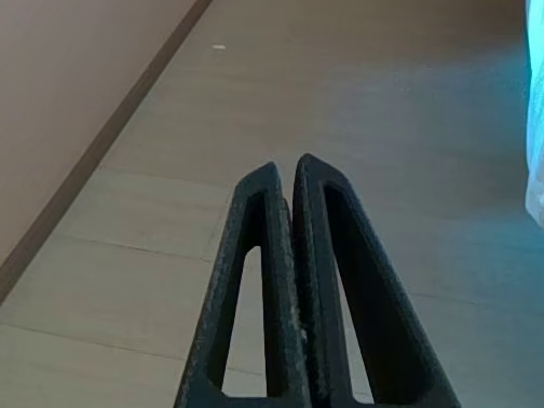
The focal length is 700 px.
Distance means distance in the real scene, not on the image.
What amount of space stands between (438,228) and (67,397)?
631 mm

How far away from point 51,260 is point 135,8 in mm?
535

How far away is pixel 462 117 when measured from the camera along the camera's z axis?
1407 millimetres

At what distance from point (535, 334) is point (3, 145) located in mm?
774

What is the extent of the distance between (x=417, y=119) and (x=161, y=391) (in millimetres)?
780

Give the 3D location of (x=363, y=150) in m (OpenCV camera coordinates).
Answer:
(0.163, -0.097, 1.307)

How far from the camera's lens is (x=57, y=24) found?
1.035m

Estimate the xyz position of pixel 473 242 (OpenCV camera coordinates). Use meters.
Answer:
(0.313, 0.061, 1.130)

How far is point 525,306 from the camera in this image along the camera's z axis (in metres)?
1.033

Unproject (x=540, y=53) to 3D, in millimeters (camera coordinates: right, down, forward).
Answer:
(263, -149, 718)

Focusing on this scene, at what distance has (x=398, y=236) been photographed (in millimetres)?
1134

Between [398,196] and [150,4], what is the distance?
24.45 inches

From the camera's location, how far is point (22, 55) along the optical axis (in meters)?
0.944

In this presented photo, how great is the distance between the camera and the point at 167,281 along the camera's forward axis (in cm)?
102.8

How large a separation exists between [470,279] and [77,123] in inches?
26.14

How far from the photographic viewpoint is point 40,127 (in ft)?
3.370

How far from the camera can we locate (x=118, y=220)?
3.682 ft

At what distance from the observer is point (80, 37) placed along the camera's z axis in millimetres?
1112
